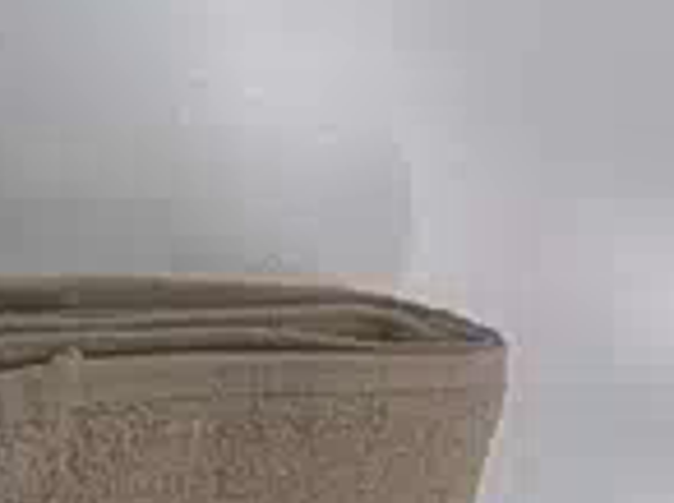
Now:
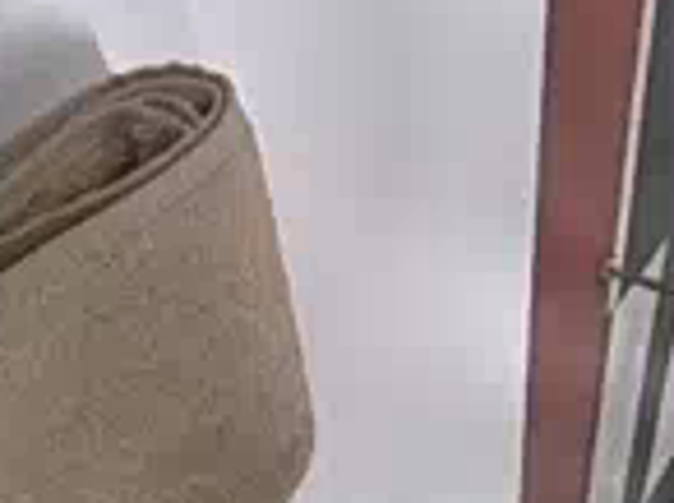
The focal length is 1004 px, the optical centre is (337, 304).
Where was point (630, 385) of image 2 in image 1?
out of view
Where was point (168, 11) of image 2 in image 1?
out of view
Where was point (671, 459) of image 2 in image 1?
out of view
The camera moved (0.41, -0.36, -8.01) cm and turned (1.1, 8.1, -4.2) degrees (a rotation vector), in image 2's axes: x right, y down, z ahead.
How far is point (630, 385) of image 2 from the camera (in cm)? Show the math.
In image 1: out of view, so can't triangulate
Depth by eye ≈ 436.5 cm
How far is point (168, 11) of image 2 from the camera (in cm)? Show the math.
In image 1: out of view, so can't triangulate
Depth by eye ≈ 30.5 cm
